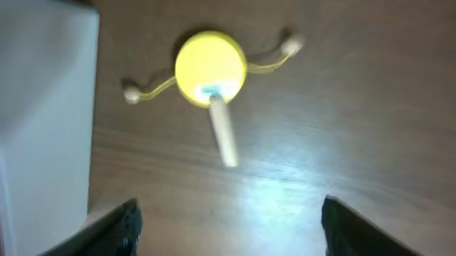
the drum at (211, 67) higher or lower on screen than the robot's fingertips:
higher
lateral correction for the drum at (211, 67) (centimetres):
left by 1.0
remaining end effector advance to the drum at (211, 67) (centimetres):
9.0
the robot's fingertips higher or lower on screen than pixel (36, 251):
higher
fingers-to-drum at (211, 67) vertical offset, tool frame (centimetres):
up by 4.2
